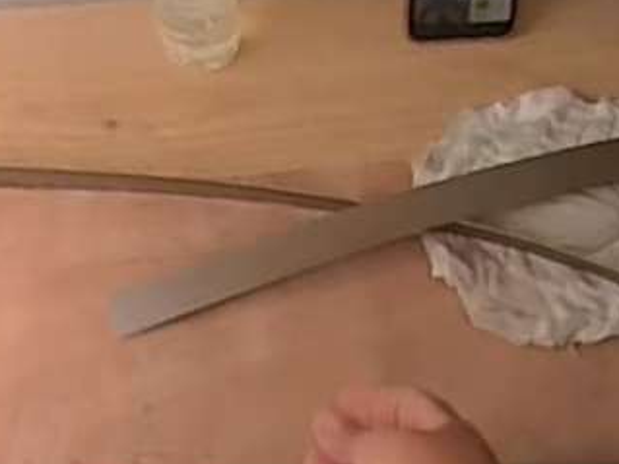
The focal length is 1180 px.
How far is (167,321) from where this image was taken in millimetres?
735

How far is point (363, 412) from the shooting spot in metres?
0.62

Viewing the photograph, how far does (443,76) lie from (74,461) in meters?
0.35

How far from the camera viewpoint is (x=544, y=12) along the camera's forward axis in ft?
2.75

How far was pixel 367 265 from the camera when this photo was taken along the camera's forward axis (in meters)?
0.75

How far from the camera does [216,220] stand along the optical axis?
0.76m

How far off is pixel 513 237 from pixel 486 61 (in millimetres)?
146

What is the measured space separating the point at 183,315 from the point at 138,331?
0.03 meters

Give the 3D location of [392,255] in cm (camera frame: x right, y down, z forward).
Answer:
(5.3, 1.5, 74.9)

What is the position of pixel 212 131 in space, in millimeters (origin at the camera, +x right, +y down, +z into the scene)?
(-66, -68, 799)

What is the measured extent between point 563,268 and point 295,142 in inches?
7.65

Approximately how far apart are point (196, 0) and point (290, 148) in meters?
0.12

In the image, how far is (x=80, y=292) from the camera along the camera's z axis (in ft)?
2.44

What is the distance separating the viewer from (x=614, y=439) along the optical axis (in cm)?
72.6

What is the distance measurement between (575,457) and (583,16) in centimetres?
31.2

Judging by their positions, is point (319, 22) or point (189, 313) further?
point (319, 22)

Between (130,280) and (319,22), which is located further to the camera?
(319,22)

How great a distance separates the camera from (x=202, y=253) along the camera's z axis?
74.8 centimetres

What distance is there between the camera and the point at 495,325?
0.74 metres

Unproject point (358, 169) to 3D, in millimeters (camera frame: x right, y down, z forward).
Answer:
(32, -41, 777)

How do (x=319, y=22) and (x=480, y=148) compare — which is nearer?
(x=480, y=148)
